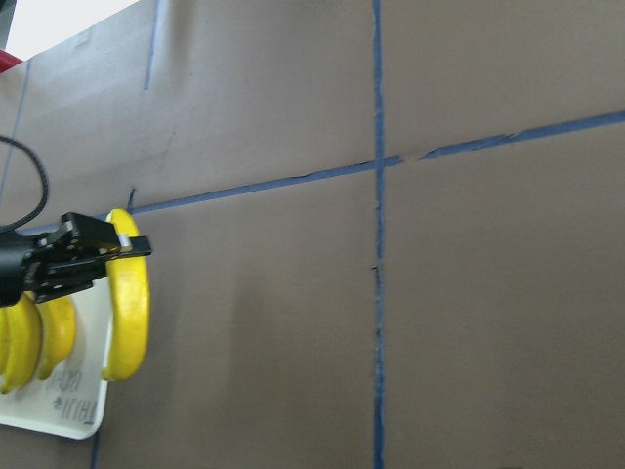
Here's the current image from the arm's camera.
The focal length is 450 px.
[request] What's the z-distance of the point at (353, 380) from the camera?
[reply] 440 mm
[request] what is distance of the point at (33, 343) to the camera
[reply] 678 mm
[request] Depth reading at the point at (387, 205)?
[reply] 466 mm
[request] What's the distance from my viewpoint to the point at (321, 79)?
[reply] 549 mm
